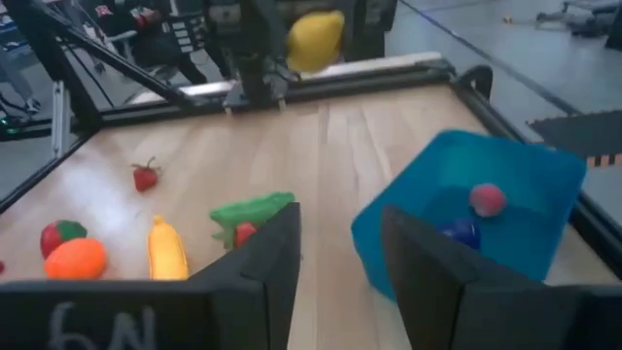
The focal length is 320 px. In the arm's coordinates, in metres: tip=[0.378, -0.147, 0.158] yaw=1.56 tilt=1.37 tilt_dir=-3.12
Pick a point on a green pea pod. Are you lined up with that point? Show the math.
Green pea pod: at (254, 210)
Going straight down, the gripper lands: below the picture
Gap right in the picture ≈ -0.091 m
Gap up in the picture ≈ 0.189 m
Picture right, in the arm's axes = (cos(yaw), sin(yaw)) = (cos(1.56), sin(1.56)) = (0.011, 1.000)
Picture up, in the arm's axes = (-sin(yaw), cos(yaw)) = (-1.000, 0.011)
Move = gap right * picture right + gap up * picture up = -0.091 * (0.011, 1.000) + 0.189 * (-1.000, 0.011) = (-0.190, -0.089) m
Goal = tip + move = (0.378, -0.147) + (-0.190, -0.089) = (0.188, -0.236) m
Length of the move = sqrt((-0.190)^2 + (-0.089)^2) = 0.210 m
Lined up (within 0.02 m)? 0.210 >= 0.02, so no
